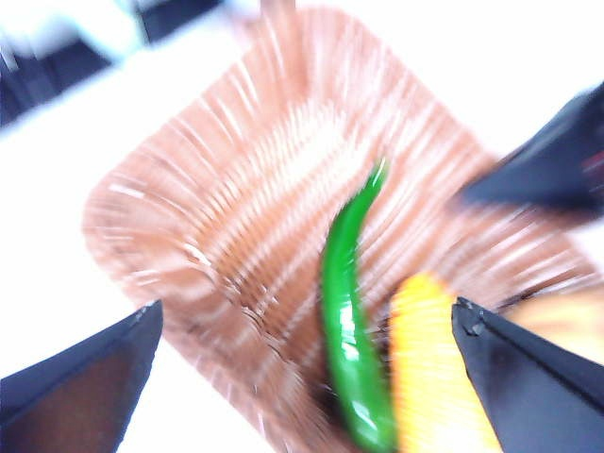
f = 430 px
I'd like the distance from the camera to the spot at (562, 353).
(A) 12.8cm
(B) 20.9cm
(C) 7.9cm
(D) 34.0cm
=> C
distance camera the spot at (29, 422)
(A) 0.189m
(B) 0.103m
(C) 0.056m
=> C
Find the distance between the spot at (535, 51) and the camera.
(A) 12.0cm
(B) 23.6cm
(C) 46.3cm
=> C
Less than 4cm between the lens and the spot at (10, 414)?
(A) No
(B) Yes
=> A
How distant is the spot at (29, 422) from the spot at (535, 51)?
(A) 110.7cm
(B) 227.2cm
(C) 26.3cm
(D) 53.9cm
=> D
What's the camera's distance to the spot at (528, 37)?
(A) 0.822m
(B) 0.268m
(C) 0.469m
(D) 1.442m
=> C
